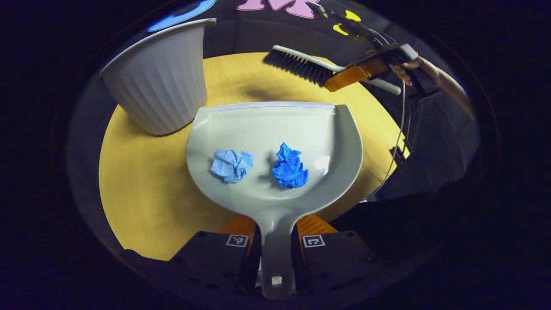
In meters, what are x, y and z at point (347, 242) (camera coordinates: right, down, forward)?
(0.044, 0.059, 0.061)

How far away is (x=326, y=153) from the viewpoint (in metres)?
0.155

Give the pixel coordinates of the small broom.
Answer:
[301,66]

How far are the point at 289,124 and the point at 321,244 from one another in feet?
0.459

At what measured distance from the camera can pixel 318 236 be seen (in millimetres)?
72

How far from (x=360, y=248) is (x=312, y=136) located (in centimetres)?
13.7

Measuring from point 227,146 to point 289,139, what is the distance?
0.233 feet

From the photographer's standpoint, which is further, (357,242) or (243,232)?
(243,232)

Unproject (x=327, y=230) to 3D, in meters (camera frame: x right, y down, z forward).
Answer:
(0.039, 0.062, 0.085)

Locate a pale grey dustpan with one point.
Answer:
[275, 129]

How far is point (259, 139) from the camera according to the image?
0.153 metres

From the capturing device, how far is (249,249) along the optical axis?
6.4 centimetres

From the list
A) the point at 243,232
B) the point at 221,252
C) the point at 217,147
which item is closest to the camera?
the point at 221,252

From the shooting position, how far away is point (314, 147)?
0.155 m

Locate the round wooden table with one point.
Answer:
(142,193)

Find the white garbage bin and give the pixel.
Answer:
(159, 82)

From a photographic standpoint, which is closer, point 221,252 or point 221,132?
point 221,252

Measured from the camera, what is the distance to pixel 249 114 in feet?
0.508

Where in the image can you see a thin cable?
(401, 125)

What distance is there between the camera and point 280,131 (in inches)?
6.13

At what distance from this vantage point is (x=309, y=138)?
15.6cm

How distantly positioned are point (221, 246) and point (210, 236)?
0.013 meters
